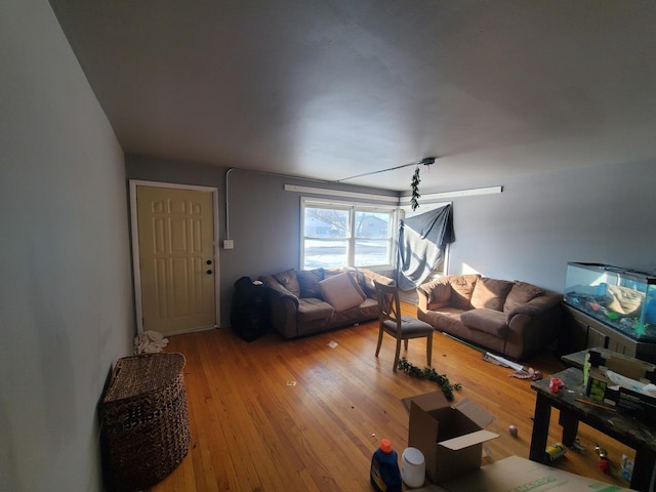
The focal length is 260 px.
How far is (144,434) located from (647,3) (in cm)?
293

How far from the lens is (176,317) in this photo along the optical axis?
347 centimetres

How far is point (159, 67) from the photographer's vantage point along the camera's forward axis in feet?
4.38

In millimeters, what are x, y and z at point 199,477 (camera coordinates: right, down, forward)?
(-777, 1396, 1551)

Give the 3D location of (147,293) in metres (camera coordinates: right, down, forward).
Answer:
(-2.31, 0.61, 3.28)

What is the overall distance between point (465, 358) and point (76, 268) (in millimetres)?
3605

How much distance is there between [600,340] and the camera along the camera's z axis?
253 cm

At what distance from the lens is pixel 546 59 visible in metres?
1.20

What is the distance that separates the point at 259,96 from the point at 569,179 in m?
3.80

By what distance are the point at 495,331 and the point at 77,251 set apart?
3778mm

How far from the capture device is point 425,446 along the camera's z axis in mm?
1577

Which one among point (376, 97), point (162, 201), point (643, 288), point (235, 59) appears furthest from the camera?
point (162, 201)

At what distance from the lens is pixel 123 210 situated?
9.05 feet

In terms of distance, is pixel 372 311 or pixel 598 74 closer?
pixel 598 74

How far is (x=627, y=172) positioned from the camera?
2801mm

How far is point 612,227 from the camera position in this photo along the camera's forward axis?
2.91 metres

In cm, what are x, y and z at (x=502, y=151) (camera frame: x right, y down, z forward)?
(175, -95, 257)

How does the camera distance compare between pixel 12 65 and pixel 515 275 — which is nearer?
pixel 12 65

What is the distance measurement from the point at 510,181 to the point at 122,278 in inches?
196

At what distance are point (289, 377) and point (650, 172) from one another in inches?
168

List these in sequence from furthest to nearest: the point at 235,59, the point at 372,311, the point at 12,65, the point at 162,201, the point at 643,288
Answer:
the point at 372,311 → the point at 162,201 → the point at 643,288 → the point at 235,59 → the point at 12,65

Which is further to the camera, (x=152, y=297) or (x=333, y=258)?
(x=333, y=258)

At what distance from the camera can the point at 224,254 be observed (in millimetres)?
3695
